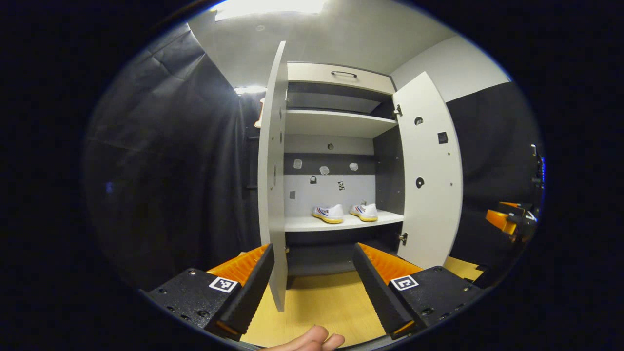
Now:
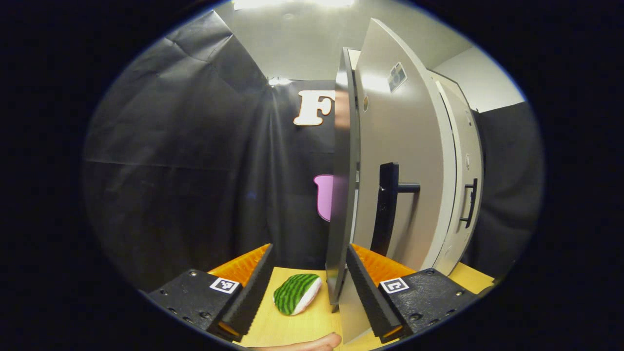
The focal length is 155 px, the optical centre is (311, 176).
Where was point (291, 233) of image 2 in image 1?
[255, 222]
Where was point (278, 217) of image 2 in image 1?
[243, 208]
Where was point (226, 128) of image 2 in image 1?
[199, 131]
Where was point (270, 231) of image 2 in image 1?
[237, 220]
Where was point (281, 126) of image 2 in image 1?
[244, 129]
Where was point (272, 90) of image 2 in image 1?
[239, 98]
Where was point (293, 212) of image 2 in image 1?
[256, 202]
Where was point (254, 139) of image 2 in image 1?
[222, 140]
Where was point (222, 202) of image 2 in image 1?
[195, 189]
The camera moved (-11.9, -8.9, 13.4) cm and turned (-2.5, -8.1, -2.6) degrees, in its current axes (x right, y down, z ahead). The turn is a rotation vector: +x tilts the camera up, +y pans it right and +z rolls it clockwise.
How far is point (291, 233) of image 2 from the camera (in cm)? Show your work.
Same point in image 1: (255, 222)
Lens distortion: too large to triangulate
Depth ≈ 81.9 cm
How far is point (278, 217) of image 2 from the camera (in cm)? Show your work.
Same point in image 1: (243, 208)
Lens distortion: too large to triangulate
Depth ≈ 80.9 cm
